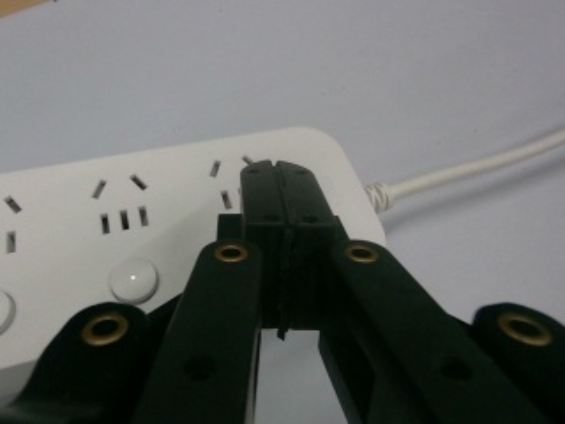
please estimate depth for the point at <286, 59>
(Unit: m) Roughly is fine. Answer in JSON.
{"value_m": 0.24}
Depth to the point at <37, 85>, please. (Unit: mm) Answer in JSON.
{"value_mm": 195}
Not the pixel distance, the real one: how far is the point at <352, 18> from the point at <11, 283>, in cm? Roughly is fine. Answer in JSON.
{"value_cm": 26}
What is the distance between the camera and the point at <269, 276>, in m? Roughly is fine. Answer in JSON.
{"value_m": 0.09}
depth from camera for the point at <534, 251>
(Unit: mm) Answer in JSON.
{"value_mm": 188}
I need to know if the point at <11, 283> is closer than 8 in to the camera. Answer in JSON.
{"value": true}
